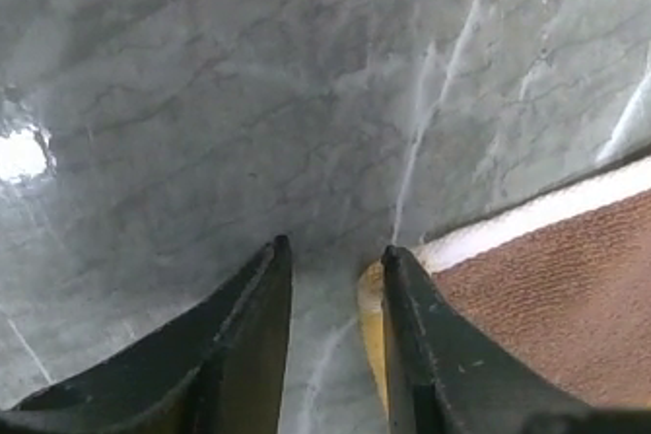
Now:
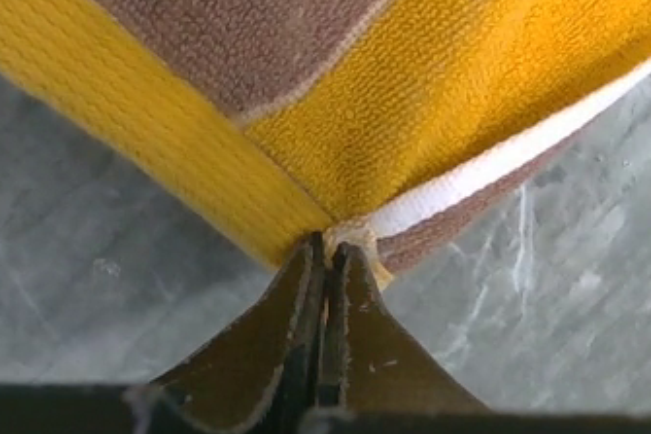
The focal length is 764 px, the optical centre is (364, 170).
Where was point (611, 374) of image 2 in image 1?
out of view
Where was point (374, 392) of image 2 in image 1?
on the gripper
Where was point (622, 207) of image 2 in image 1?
out of view
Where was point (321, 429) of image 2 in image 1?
on the gripper
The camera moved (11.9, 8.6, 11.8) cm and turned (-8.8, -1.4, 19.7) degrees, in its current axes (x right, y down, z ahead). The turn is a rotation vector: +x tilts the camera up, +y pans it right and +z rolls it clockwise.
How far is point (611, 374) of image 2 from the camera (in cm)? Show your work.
In image 1: out of view, so can't triangulate
Depth ≈ 22.8 cm
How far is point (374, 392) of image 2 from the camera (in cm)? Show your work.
In image 1: it moves with the camera, so can't triangulate
Depth ≈ 7.8 cm
